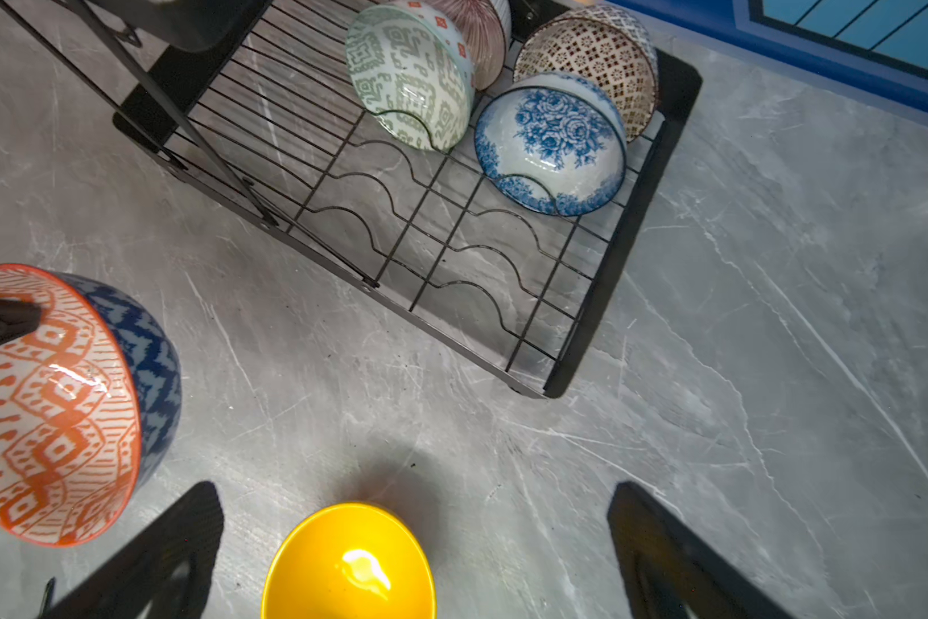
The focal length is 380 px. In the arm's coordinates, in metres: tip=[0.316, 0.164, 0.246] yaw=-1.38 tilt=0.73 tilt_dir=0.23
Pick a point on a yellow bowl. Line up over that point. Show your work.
Yellow bowl: pixel (350, 573)
Going straight down, the gripper lands at: (425, 424)
Gap right in the image: about -0.055 m
Gap up in the image: about -0.097 m
Image right, in the arm's axes = (cos(yaw), sin(yaw)) = (cos(-1.38), sin(-1.38)) = (0.190, -0.982)
Image up, in the arm's axes = (-sin(yaw), cos(yaw)) = (0.982, 0.190)
Move = gap right * image right + gap up * image up = -0.055 * (0.190, -0.982) + (-0.097) * (0.982, 0.190) = (-0.106, 0.036) m
New position = tip + move = (0.316, 0.164) + (-0.106, 0.036) = (0.210, 0.200) m
Length of the move = sqrt((-0.106)^2 + 0.036^2) = 0.112 m
Already lined up (within 0.02 m)? 0.112 >= 0.02, so no
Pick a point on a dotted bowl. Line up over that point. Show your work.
Dotted bowl: pixel (592, 52)
Going straight down, the gripper lands at: (425, 424)
Gap right in the image: about 0.124 m
Gap up in the image: about 0.248 m
Image right, in the arm's axes = (cos(yaw), sin(yaw)) = (cos(-1.38), sin(-1.38)) = (0.190, -0.982)
Image up, in the arm's axes = (-sin(yaw), cos(yaw)) = (0.982, 0.190)
Move = gap right * image right + gap up * image up = 0.124 * (0.190, -0.982) + 0.248 * (0.982, 0.190) = (0.267, -0.075) m
New position = tip + move = (0.316, 0.164) + (0.267, -0.075) = (0.583, 0.089) m
Length of the move = sqrt(0.267^2 + (-0.075)^2) = 0.277 m
Already lined up (within 0.02 m)? 0.277 >= 0.02, so no
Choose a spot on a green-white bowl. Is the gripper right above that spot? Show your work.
Green-white bowl: pixel (408, 76)
Going straight down, the gripper lands at: (425, 424)
Gap right in the image: about -0.014 m
Gap up in the image: about 0.288 m
Image right, in the arm's axes = (cos(yaw), sin(yaw)) = (cos(-1.38), sin(-1.38)) = (0.190, -0.982)
Image up, in the arm's axes = (-sin(yaw), cos(yaw)) = (0.982, 0.190)
Move = gap right * image right + gap up * image up = -0.014 * (0.190, -0.982) + 0.288 * (0.982, 0.190) = (0.280, 0.068) m
New position = tip + move = (0.316, 0.164) + (0.280, 0.068) = (0.596, 0.232) m
Length of the move = sqrt(0.280^2 + 0.068^2) = 0.288 m
Lined up (within 0.02 m)? 0.288 >= 0.02, so no
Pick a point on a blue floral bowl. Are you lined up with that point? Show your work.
Blue floral bowl: pixel (550, 142)
Going straight down, the gripper lands at: (425, 424)
Gap right in the image: about 0.111 m
Gap up in the image: about 0.221 m
Image right, in the arm's axes = (cos(yaw), sin(yaw)) = (cos(-1.38), sin(-1.38)) = (0.190, -0.982)
Image up, in the arm's axes = (-sin(yaw), cos(yaw)) = (0.982, 0.190)
Move = gap right * image right + gap up * image up = 0.111 * (0.190, -0.982) + 0.221 * (0.982, 0.190) = (0.238, -0.067) m
New position = tip + move = (0.316, 0.164) + (0.238, -0.067) = (0.554, 0.097) m
Length of the move = sqrt(0.238^2 + (-0.067)^2) = 0.247 m
Lined up (within 0.02 m)? 0.247 >= 0.02, so no
